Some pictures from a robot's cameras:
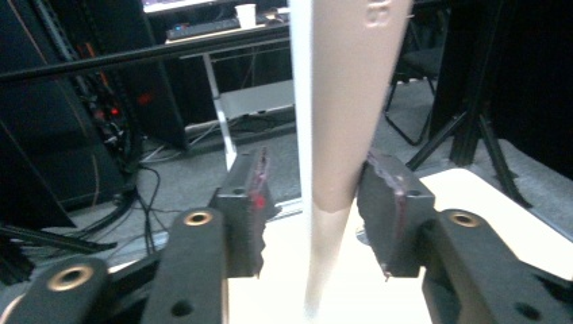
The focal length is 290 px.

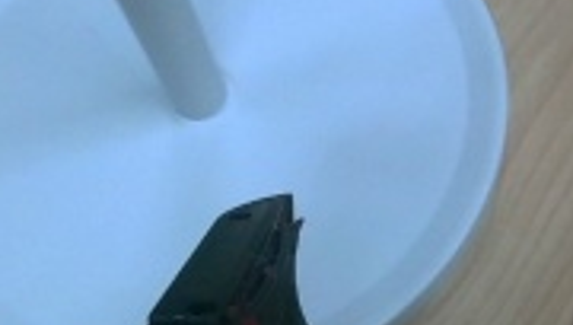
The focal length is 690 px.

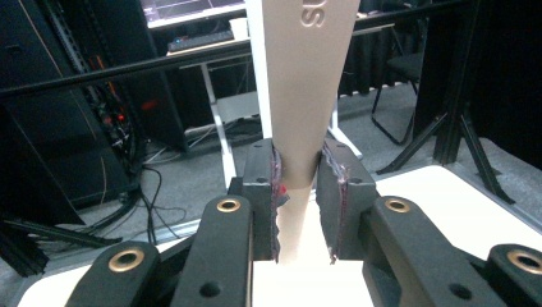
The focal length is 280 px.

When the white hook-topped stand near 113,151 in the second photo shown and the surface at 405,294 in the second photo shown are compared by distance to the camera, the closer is the surface at 405,294 in the second photo shown.
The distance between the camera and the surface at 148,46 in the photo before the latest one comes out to 21.4 cm.
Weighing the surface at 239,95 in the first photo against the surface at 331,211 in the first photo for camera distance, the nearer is the surface at 331,211 in the first photo.
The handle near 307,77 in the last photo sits 7.2 cm from the camera.
